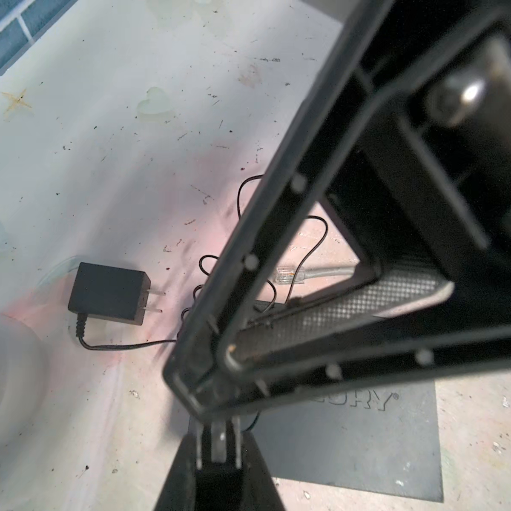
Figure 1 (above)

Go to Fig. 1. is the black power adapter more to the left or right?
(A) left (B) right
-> A
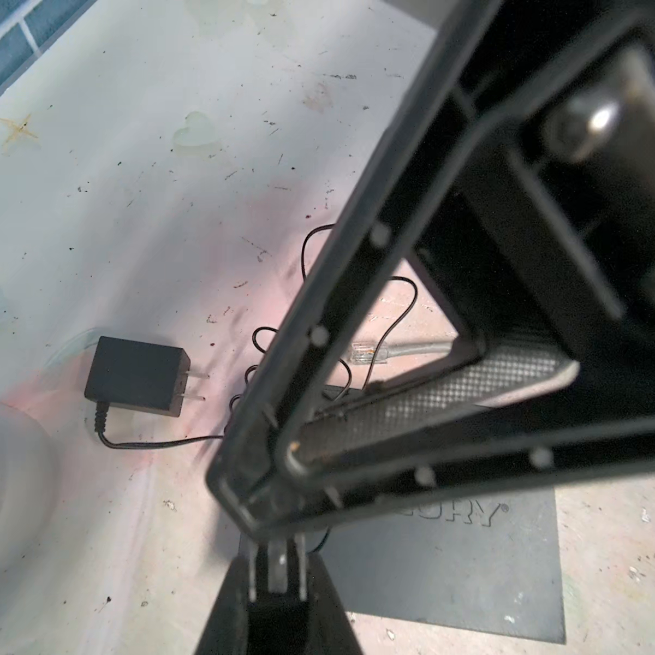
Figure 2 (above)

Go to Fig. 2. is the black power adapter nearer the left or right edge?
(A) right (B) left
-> B
